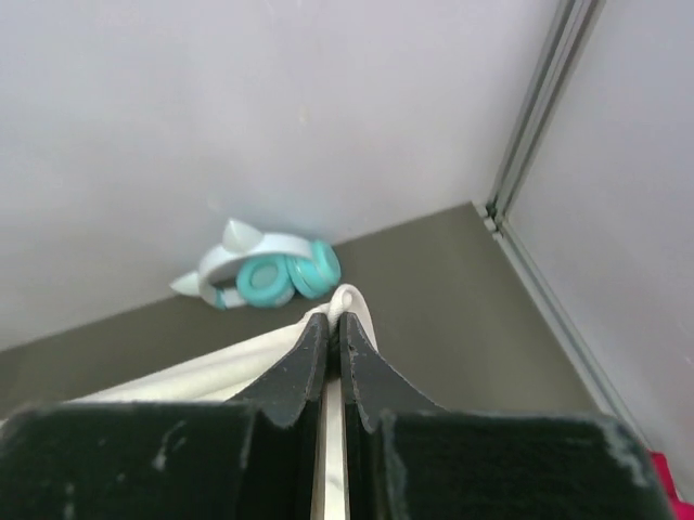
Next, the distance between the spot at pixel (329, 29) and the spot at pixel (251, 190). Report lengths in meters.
0.209
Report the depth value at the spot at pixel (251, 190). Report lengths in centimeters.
51.4
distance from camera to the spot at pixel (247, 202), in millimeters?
529
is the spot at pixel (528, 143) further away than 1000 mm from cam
no
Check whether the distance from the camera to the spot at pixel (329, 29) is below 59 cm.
yes
